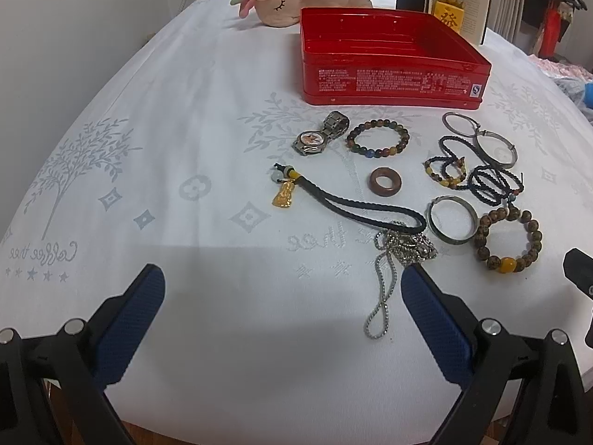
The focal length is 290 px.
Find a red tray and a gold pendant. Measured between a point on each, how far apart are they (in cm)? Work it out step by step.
Red tray: pixel (361, 55), depth ≈ 28.3 cm
Gold pendant: pixel (283, 198), depth ≈ 24.7 cm
Difference in the image plane ≈ 17.7 cm
Depth difference = 28.3 - 24.7 = 3.6 cm
Total distance = √(difference in the image plane² + depth difference²) = √(17.7² + 3.6²) = 18.1 cm
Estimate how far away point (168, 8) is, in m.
1.60
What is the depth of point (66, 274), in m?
0.21
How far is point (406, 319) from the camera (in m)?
0.17
